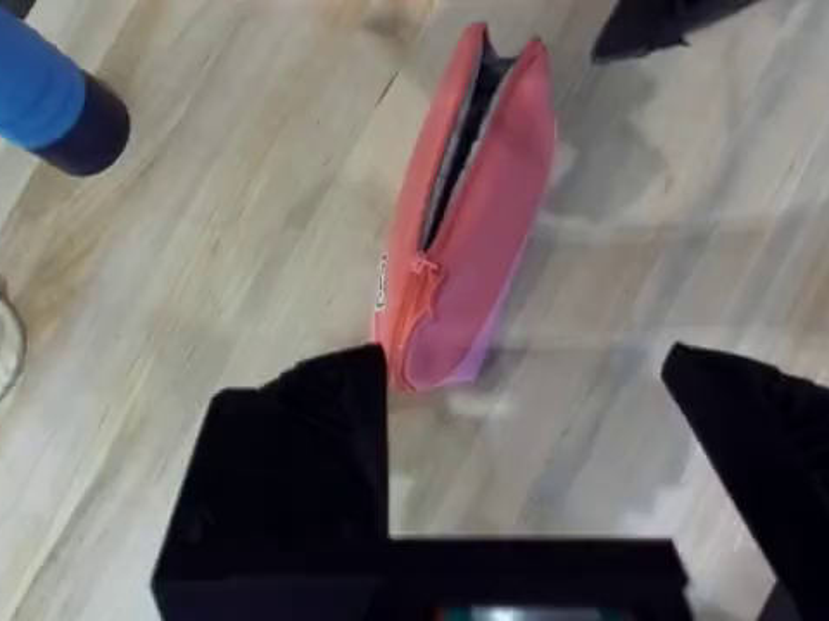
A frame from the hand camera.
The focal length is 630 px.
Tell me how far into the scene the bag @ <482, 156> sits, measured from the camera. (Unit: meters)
0.357 m

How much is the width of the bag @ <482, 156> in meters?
0.087 m

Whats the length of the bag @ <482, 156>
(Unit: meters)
0.207 m

